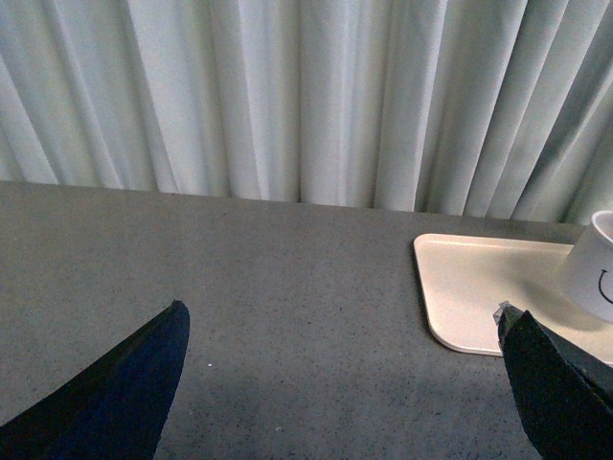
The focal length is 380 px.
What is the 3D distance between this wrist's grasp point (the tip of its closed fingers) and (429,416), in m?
0.286

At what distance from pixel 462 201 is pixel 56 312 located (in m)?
0.607

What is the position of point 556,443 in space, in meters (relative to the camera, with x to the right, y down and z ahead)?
(0.052, 0.043, 0.078)

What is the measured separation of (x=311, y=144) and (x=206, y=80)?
0.649 feet

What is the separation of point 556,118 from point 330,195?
35.6 centimetres

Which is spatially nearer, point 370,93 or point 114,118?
point 370,93

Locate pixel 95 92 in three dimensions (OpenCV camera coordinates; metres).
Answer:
(-0.345, -0.234, 0.620)

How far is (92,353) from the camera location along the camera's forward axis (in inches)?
15.16

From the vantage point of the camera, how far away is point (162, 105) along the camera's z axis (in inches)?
23.82

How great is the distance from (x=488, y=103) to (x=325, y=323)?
384mm

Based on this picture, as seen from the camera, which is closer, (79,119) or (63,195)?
(79,119)

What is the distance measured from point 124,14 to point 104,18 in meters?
0.060

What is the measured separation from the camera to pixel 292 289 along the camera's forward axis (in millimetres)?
479

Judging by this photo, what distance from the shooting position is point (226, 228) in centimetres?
61.1

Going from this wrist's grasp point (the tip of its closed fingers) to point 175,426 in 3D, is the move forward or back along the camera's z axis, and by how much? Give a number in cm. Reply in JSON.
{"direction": "forward", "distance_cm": 21.7}

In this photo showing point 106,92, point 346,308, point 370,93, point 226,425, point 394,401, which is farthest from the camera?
point 106,92

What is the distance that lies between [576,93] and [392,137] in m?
0.252

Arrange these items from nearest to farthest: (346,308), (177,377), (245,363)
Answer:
(177,377) → (245,363) → (346,308)

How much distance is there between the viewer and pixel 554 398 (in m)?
0.079

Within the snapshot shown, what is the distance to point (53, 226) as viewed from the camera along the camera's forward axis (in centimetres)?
60.7

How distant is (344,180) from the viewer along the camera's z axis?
2.193 ft

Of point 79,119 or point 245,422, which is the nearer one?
point 245,422

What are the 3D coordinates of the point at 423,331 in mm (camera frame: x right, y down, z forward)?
(130, 105, 421)

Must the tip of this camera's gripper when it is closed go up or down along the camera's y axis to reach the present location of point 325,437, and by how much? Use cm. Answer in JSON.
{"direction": "down", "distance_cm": 14.5}

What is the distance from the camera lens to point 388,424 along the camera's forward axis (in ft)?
1.067

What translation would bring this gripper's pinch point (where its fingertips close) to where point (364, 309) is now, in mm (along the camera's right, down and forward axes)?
(60, 65, 347)

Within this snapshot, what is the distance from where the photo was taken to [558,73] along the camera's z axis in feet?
1.629
